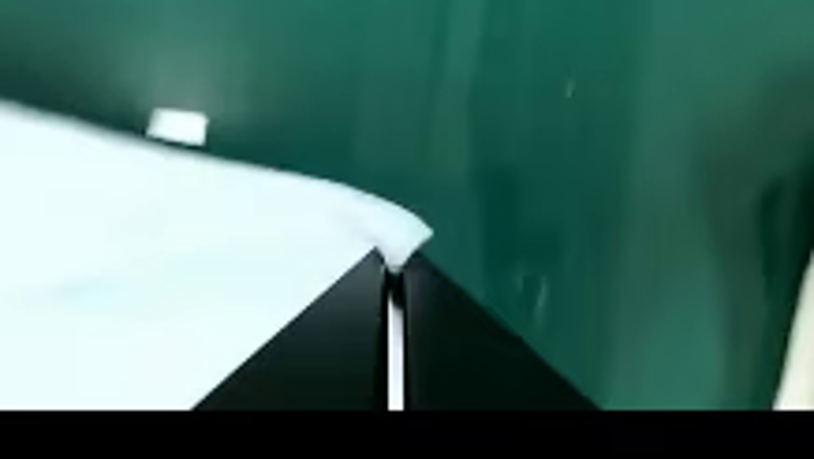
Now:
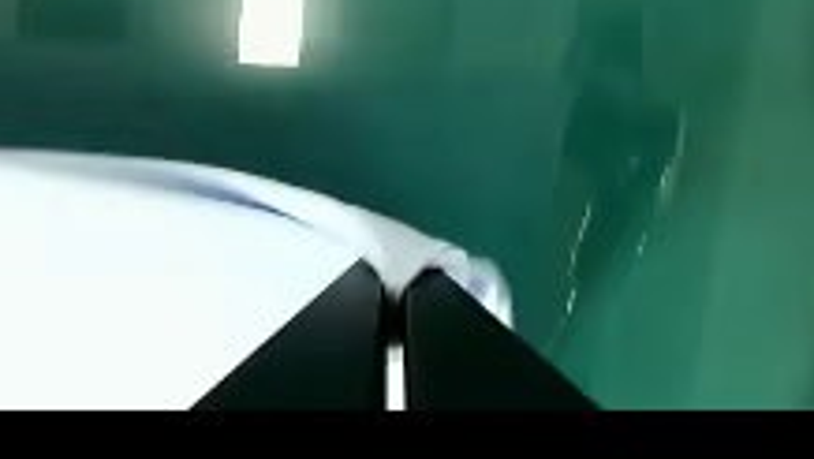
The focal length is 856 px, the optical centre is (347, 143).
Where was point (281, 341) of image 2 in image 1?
on the gripper
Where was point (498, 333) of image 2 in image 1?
on the gripper
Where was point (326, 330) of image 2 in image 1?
on the gripper
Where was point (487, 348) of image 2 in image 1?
on the gripper
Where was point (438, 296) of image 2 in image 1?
on the gripper
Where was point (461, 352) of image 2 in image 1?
on the gripper
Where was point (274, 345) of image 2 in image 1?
on the gripper
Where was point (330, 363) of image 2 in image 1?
on the gripper
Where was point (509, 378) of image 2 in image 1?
on the gripper
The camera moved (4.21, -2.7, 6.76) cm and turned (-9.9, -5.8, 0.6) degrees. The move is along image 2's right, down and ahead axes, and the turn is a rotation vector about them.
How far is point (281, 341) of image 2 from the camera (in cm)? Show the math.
Same point in image 1: it moves with the camera, so can't triangulate
Depth ≈ 12.2 cm
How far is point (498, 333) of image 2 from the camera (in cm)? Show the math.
Same point in image 1: it moves with the camera, so can't triangulate
Depth ≈ 12.4 cm
